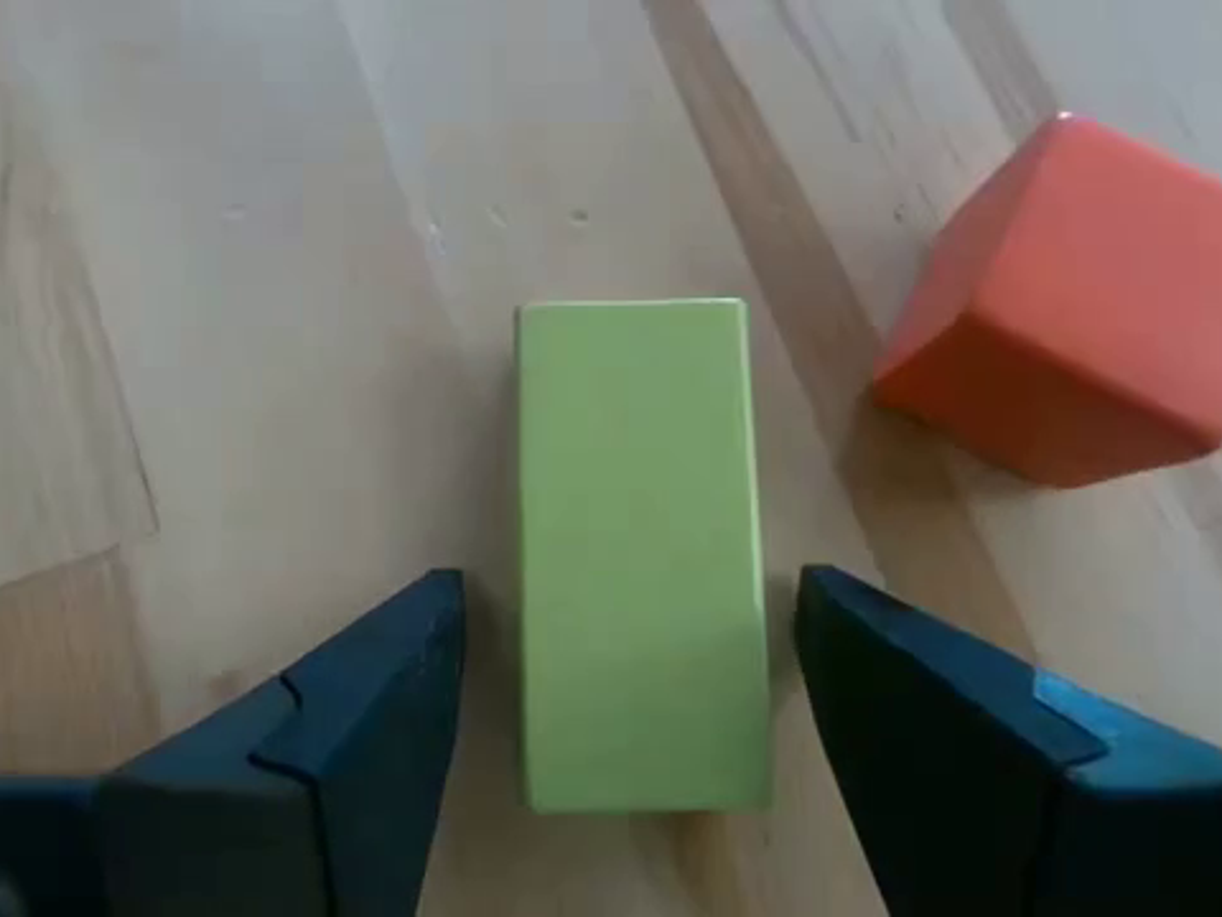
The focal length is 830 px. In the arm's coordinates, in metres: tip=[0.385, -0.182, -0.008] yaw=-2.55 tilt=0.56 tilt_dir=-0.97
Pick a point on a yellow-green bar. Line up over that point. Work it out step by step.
Yellow-green bar: at (637, 551)
Going straight down, the gripper lands at: (645, 602)
Error right in the image ≈ -0.002 m
Error up in the image ≈ 0.005 m
Image right, in the arm's axes = (cos(yaw), sin(yaw)) = (cos(-2.55), sin(-2.55)) = (-0.830, -0.558)
Image up, in the arm's axes = (-sin(yaw), cos(yaw)) = (0.558, -0.830)
Move = error right × image right + error up × image up = -0.002 × (-0.830, -0.558) + 0.005 × (0.558, -0.830) = (0.004, -0.003) m
New position = tip + move = (0.385, -0.182) + (0.004, -0.003) = (0.389, -0.185) m
Distance to move = √(0.004² + (-0.003)²) = 0.005 m
Lined up already (within 0.02 m)? 0.005 < 0.02, so yes
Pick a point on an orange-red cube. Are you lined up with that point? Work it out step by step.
Orange-red cube: at (1088, 301)
Going straight down, the gripper lands at: (645, 602)
Error right in the image ≈ 0.043 m
Error up in the image ≈ 0.030 m
Image right, in the arm's axes = (cos(yaw), sin(yaw)) = (cos(-2.55), sin(-2.55)) = (-0.830, -0.558)
Image up, in the arm's axes = (-sin(yaw), cos(yaw)) = (0.558, -0.830)
Move = error right × image right + error up × image up = 0.043 × (-0.830, -0.558) + 0.030 × (0.558, -0.830) = (-0.019, -0.049) m
New position = tip + move = (0.385, -0.182) + (-0.019, -0.049) = (0.366, -0.231) m
Distance to move = √((-0.019)² + (-0.049)²) = 0.053 m
Lined up (within 0.02 m)? 0.053 ≥ 0.02, so no
